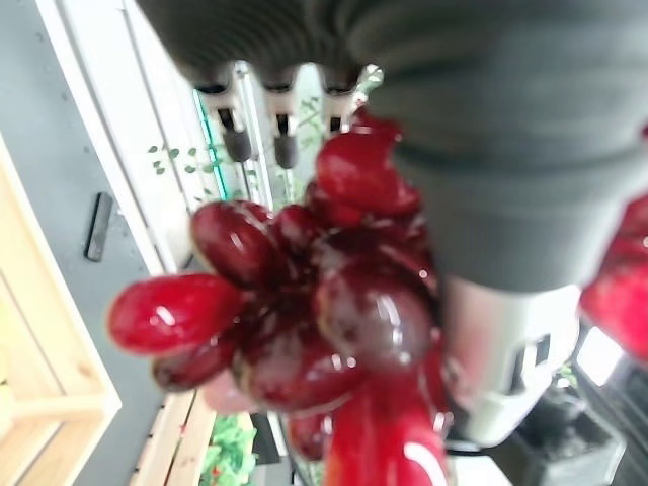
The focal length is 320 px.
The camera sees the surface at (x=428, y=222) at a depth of 67mm.
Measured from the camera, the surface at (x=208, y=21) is 70mm away.
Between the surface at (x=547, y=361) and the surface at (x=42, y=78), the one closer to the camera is the surface at (x=547, y=361).
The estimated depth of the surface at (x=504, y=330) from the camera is 66mm.
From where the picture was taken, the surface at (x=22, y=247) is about 319mm away.
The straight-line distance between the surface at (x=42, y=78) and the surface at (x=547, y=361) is 800mm.
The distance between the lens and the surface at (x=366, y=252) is 98mm.
